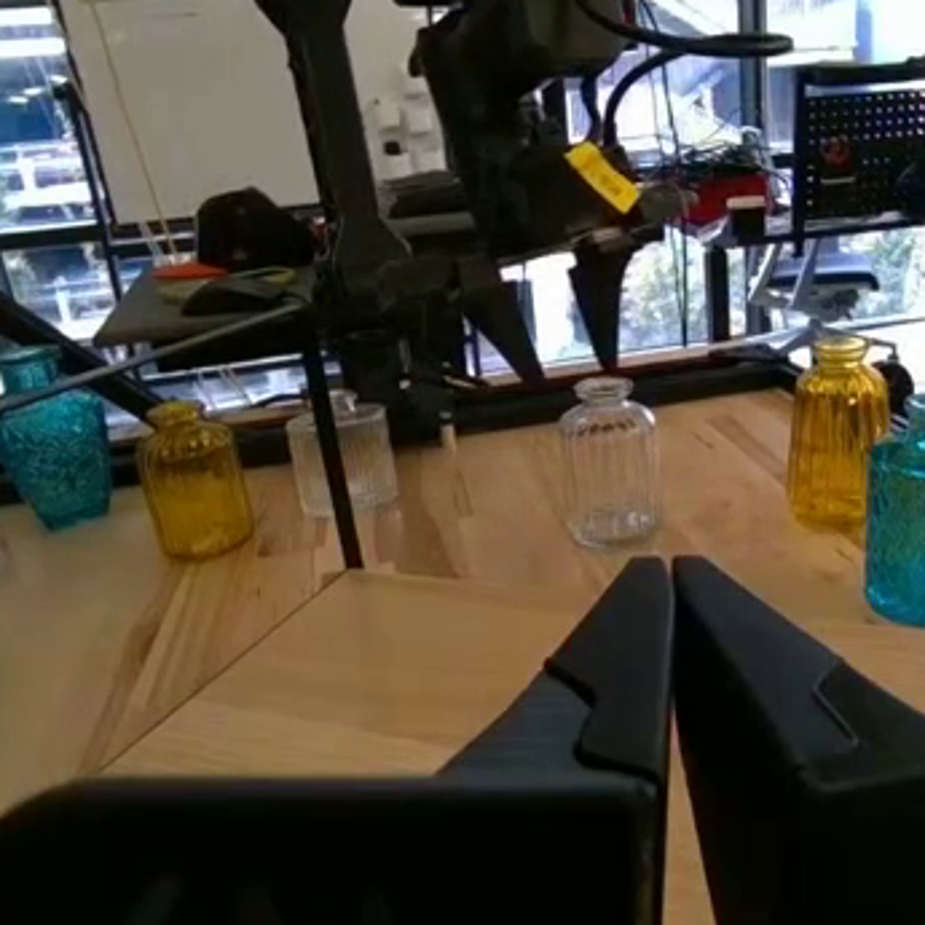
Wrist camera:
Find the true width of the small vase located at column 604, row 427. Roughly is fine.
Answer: 0.06m
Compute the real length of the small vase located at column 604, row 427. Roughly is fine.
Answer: 0.11m
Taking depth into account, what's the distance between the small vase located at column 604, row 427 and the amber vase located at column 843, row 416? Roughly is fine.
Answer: 0.15m
